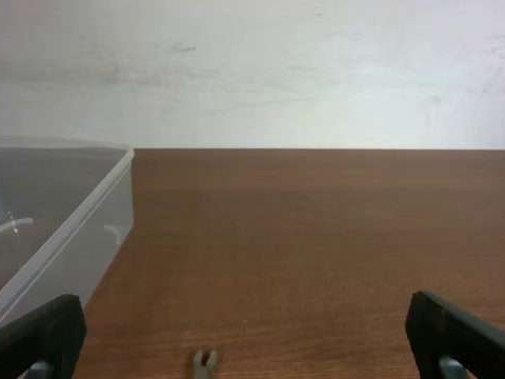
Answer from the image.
**Question:** Does the end effector need a leftward or rightward shift to align with the container seen at (21, 200)?
**Answer:** Left.

